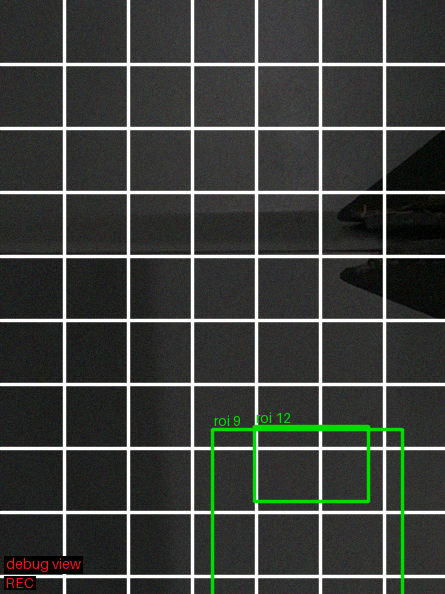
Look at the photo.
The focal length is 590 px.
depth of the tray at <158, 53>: 5 in
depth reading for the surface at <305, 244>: 3 in
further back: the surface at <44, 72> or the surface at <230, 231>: the surface at <44, 72>
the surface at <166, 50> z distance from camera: 5 in
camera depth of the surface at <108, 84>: 5 in
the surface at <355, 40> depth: 4 in
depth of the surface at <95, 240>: 5 in
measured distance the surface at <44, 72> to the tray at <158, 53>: 1 in
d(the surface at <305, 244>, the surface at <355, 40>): 2 in
